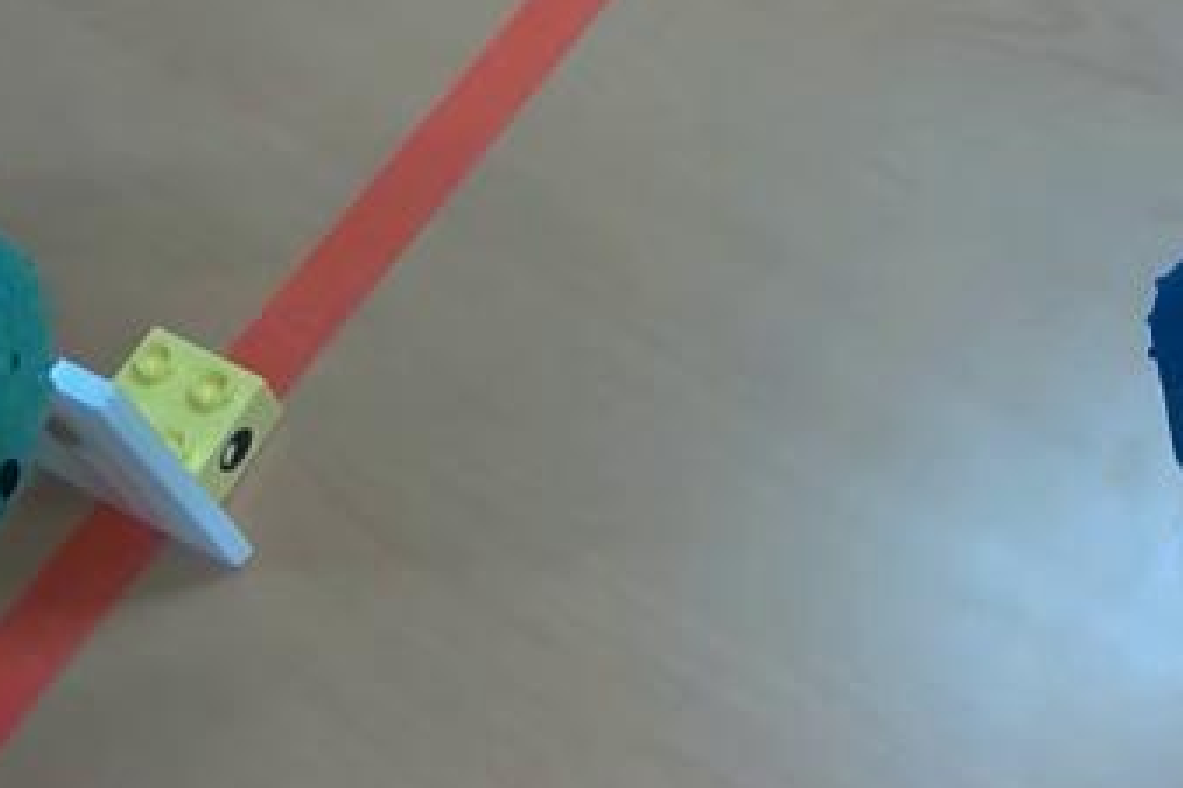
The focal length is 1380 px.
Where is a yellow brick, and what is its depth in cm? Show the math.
Pixel: (208, 404)
Edges: (133, 352), (257, 454)
Apparent size = √((257 - 133)² + (454 - 352)²) = 161 px
Actual size ≈ 3.7 cm
Distance = focal length × actual size / apparent size = 1380 × 3.7 / 161 = 31.7 cm
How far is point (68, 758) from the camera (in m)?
0.297
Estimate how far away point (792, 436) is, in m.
0.337
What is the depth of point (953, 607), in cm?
31.9
